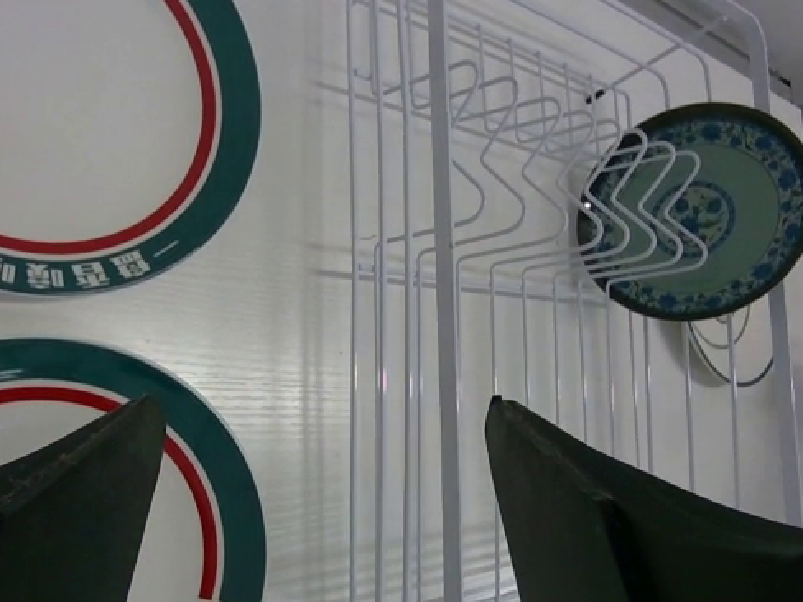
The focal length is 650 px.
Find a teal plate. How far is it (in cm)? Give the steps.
Pixel: (714, 209)
Edges: (674, 108), (720, 315)
Size in pixels = √((720 − 674)² + (315 − 108)²) = 212 px
True size ≈ 14.3 cm
Distance from the camera = focal length × true size ÷ size in pixels = 650 × 14.3 ÷ 212 = 43.8 cm
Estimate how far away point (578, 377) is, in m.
0.477
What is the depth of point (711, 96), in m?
0.635
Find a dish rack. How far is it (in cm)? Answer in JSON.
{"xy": [440, 267], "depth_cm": 26.7}
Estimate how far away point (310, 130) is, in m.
0.361
